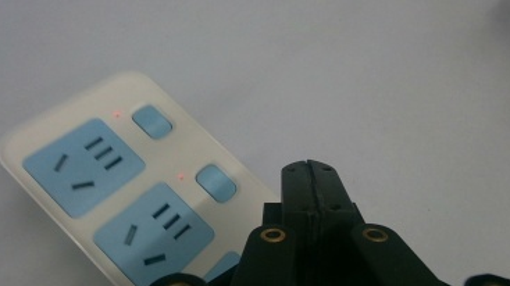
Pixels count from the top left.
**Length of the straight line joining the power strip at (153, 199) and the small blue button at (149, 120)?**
~3.9 centimetres

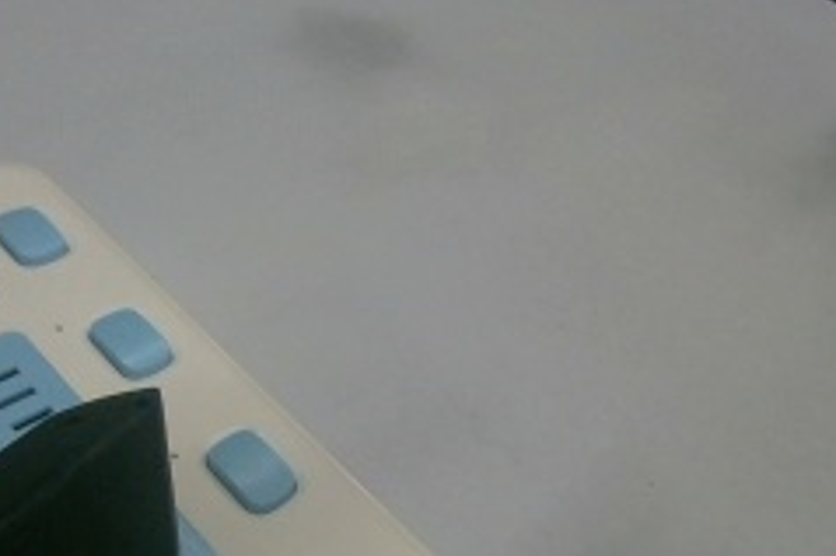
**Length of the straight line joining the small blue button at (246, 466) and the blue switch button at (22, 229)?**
~8.4 centimetres

